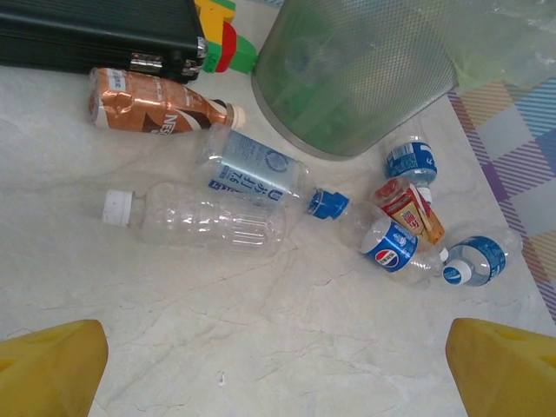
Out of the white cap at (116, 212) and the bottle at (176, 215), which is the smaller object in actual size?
The white cap
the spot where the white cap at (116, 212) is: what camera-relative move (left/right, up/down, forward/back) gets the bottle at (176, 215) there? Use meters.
0.046 metres left / 0.002 metres up / 0.011 metres back
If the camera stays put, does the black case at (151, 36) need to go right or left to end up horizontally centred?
Right
